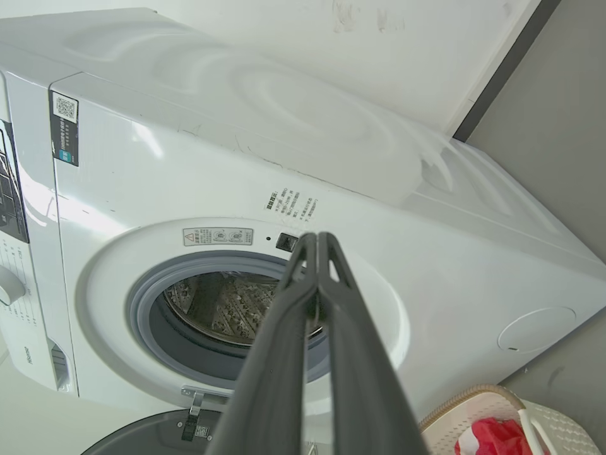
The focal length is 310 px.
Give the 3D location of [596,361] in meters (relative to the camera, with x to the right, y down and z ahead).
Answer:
(0.437, 0.199, 0.431)

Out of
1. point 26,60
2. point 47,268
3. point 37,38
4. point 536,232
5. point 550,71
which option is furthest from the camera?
point 550,71

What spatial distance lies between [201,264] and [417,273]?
10.65 inches

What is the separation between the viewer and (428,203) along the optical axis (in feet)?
1.201

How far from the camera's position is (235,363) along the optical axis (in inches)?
24.26

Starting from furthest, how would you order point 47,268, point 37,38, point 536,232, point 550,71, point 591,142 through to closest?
point 550,71
point 591,142
point 536,232
point 47,268
point 37,38

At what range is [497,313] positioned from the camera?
1.388 feet

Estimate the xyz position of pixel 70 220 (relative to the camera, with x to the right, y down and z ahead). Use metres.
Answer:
(-0.255, -0.008, 0.344)

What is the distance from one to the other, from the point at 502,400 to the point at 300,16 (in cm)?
87.7

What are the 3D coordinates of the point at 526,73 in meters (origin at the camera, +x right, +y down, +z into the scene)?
(0.549, -0.379, 0.727)

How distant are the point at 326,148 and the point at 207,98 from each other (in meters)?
0.151

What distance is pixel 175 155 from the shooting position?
293mm

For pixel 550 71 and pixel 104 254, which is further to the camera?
pixel 550 71

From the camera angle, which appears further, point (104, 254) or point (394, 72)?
point (394, 72)

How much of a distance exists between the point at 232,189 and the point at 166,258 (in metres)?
0.152

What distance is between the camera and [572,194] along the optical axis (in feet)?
1.774

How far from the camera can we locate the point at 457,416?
49.9cm

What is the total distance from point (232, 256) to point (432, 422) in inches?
17.47

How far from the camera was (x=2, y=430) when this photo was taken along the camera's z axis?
92.8 centimetres

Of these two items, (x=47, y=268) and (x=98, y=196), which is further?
(x=47, y=268)

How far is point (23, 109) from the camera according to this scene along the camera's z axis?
0.902ft

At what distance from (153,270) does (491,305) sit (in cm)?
45.3

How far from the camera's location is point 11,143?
297 mm
